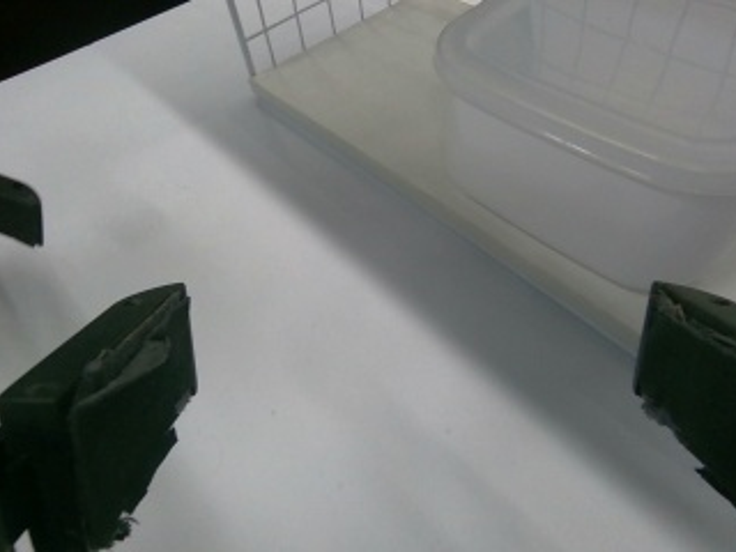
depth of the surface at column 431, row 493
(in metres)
0.166 metres

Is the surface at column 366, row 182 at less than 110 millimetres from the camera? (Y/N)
N

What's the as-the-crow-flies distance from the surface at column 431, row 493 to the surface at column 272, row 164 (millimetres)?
190 millimetres

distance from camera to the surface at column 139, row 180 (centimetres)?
28.2 centimetres

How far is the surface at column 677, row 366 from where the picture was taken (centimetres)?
8.0 centimetres

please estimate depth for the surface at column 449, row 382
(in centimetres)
18.9 centimetres

